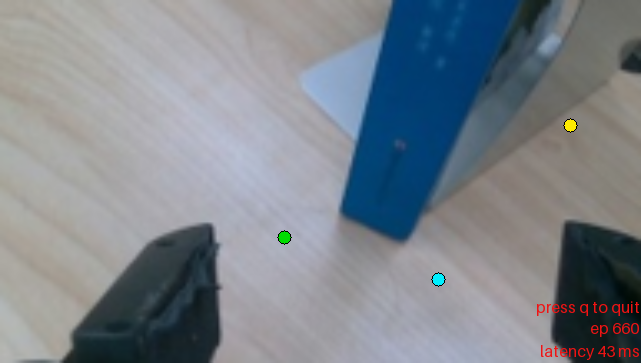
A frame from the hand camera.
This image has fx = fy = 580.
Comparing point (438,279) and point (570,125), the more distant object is point (570,125).
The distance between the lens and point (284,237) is twenty-one centimetres.
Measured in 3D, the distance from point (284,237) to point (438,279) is six centimetres.
